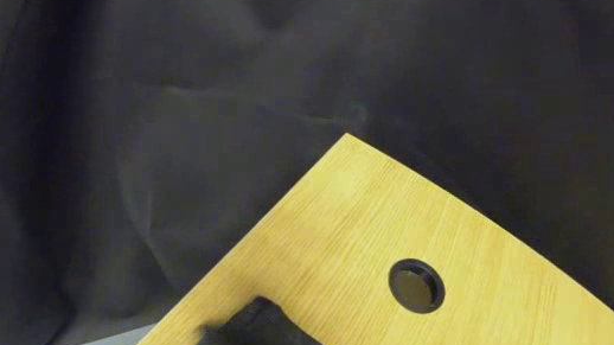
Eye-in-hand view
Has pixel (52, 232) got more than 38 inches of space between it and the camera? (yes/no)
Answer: no
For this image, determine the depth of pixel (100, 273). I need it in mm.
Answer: 633 millimetres
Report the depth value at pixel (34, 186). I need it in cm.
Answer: 44.2 centimetres
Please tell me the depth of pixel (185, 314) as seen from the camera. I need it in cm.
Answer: 25.9 centimetres
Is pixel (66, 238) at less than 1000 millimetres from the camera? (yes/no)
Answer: yes
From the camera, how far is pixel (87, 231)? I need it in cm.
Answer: 56.5 centimetres
